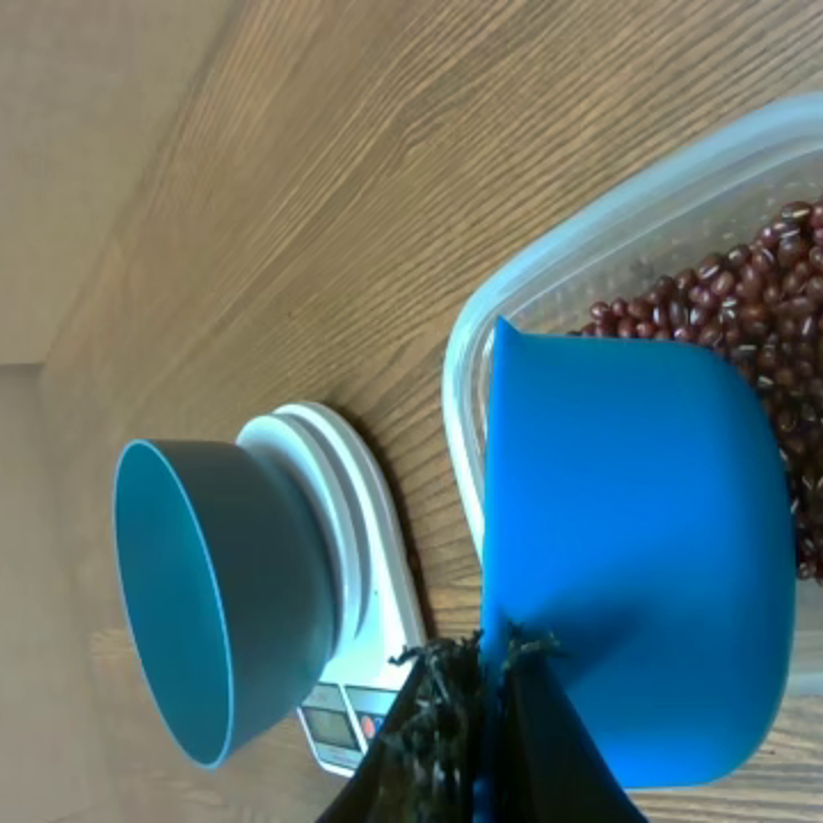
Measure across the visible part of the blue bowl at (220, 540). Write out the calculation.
Real size ≈ 14.2 cm
Edges: (206, 441), (247, 740)
Size in the image = √((247 − 206)² + (740 − 441)²) = 302 px
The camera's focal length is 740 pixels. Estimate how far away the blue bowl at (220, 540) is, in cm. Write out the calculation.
Depth = focal length × real size / size in the image = 740 × 14.2 / 302 = 34.8 cm
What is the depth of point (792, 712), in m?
0.234
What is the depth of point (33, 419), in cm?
107.0
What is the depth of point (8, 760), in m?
0.971
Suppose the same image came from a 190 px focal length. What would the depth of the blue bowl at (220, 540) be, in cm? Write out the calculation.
Depth = focal length × real size / size in the image = 190 × 14.2 / 302 = 8.9 cm
